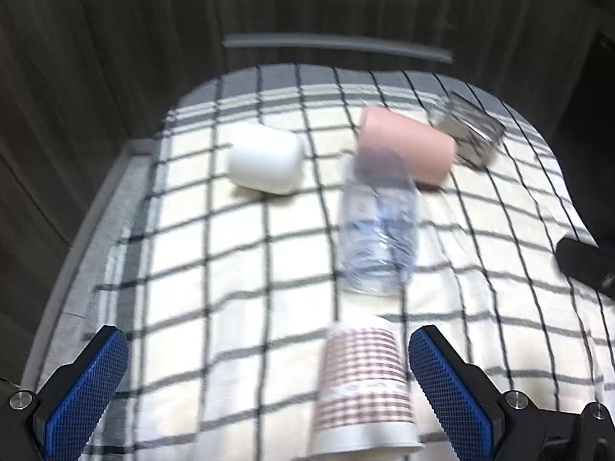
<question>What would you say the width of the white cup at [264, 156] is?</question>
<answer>roughly 0.072 m</answer>
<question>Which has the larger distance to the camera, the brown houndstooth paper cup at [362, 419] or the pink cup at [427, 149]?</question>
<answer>the pink cup</answer>
